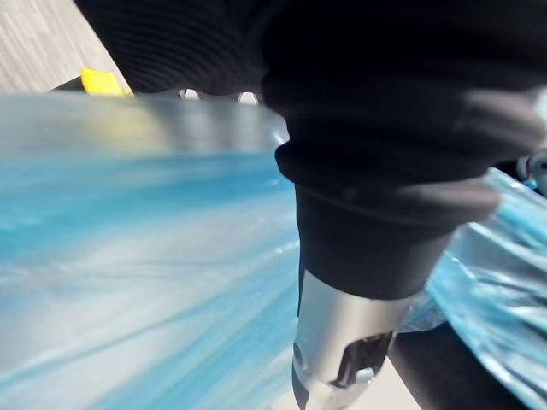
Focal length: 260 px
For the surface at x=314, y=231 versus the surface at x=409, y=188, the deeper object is the surface at x=314, y=231.
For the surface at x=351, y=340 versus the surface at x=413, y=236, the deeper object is the surface at x=351, y=340.
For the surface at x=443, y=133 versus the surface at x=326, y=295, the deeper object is the surface at x=326, y=295.
